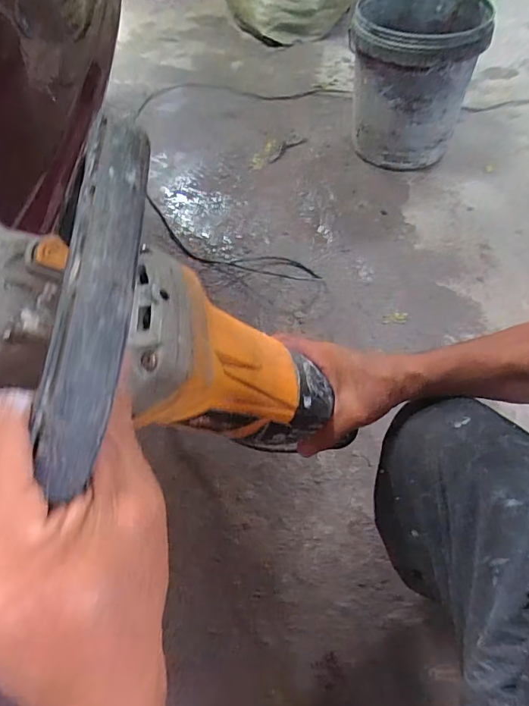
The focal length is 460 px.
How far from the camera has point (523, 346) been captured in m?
0.430

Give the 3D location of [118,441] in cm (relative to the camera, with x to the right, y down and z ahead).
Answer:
(-5.1, 3.1, 16.3)

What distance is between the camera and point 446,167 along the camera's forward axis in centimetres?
115.2

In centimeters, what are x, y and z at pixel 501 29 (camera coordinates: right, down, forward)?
(72.6, -99.3, 136.7)

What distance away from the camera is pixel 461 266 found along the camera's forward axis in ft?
3.168

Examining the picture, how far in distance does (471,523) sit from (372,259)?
2.300 feet

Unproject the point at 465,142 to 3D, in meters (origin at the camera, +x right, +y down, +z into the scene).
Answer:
(0.544, -0.571, 1.217)

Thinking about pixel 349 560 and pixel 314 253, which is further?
pixel 314 253

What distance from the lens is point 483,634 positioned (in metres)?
0.367

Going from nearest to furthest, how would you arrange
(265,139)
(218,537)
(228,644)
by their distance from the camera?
(228,644) → (218,537) → (265,139)

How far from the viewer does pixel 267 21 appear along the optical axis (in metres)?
1.476

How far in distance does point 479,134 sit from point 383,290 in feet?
2.166

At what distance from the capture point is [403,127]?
1.062m

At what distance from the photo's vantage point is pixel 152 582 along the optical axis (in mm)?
160

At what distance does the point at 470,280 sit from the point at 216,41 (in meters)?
1.194

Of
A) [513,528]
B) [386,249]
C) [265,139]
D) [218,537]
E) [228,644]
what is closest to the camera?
[513,528]

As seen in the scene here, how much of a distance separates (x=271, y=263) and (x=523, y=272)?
1.705 ft

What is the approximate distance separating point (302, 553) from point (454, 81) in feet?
3.229

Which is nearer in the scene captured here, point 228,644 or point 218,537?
point 228,644

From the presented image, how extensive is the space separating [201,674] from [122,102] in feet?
4.456

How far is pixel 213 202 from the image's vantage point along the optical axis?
1.119 meters

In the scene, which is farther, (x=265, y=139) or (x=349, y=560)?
(x=265, y=139)

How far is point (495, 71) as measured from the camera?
1.350m
